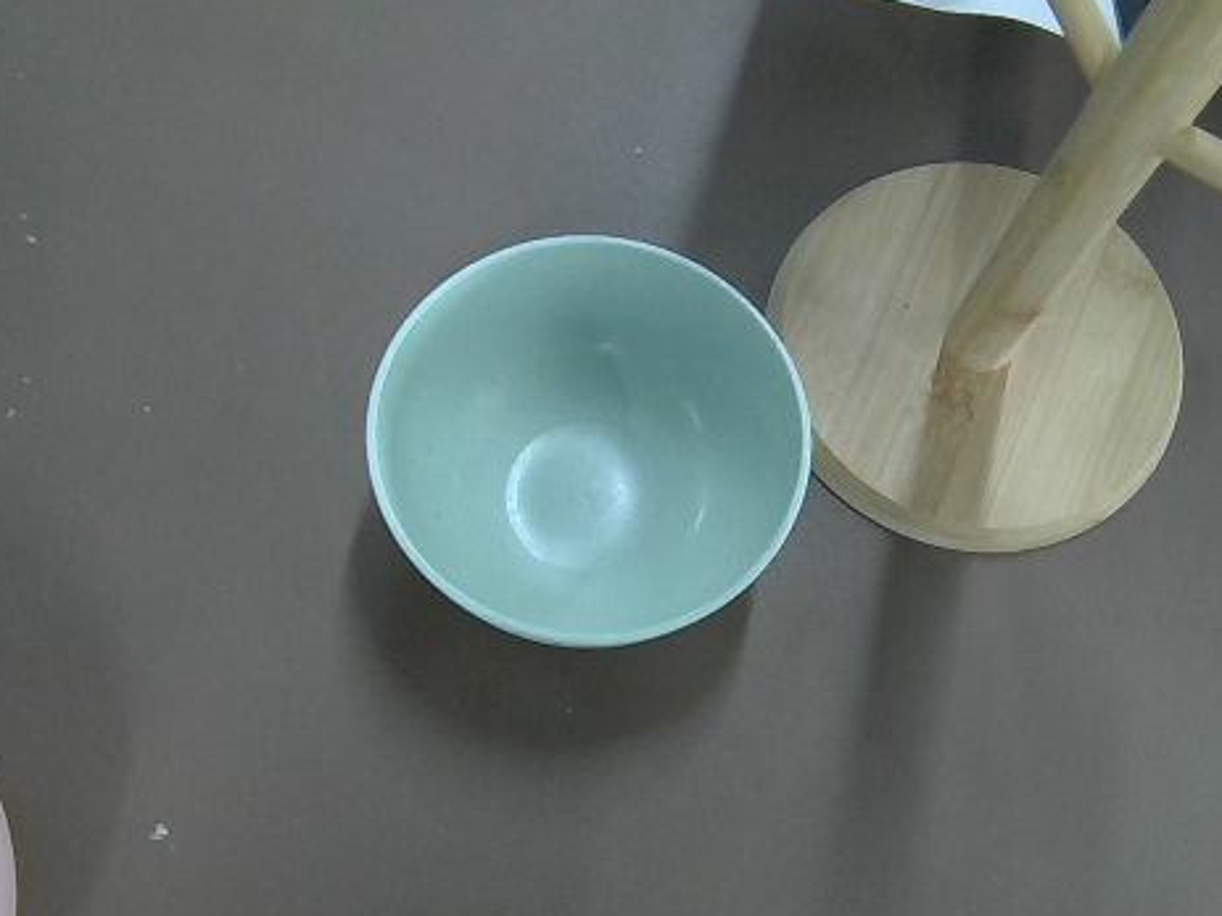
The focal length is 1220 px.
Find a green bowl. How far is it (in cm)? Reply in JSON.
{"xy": [587, 410], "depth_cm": 41.8}
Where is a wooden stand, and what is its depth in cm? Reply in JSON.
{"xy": [975, 323], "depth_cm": 40.6}
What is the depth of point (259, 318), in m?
0.436
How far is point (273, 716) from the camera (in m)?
0.397
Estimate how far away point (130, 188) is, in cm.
44.8
